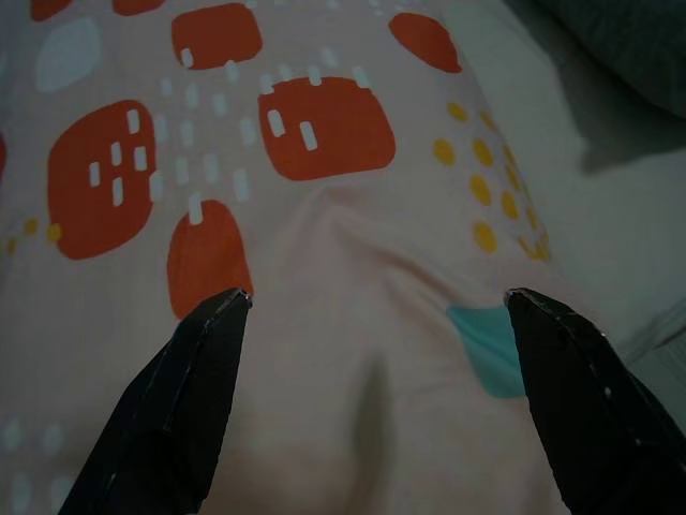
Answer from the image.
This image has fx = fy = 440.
- What's the difference between how far pixel [644, 117] is and how far pixel [654, 429] is from the camera in centimetres? Roughly is fine. Just the number.
= 33
- distance from camera to pixel [561, 73] in centimetres? Roughly is fine. Just the number.
= 41
- what depth is pixel [557, 32] at
Answer in centimetres. Roughly is fine. Just the number.
= 43
- Is pixel [417, 452] nearer to the point the photo was taken from than pixel [625, 130]? Return a boolean.
= true
- At what distance from the camera does pixel [175, 57] appear in centimetres? Roughly is fine. Just the number.
= 26
- Estimate how far pixel [644, 117] lies from pixel [561, 73] in the physical scene. Answer in centimetres. Roughly is fine. Just the number.
= 8
